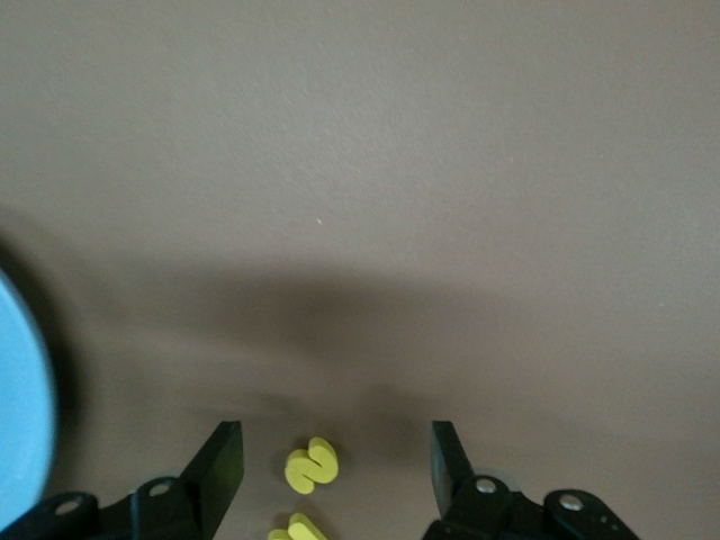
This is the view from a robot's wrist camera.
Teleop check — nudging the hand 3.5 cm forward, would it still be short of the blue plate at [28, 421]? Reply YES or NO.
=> NO.
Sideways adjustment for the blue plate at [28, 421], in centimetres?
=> 13.1 cm left.
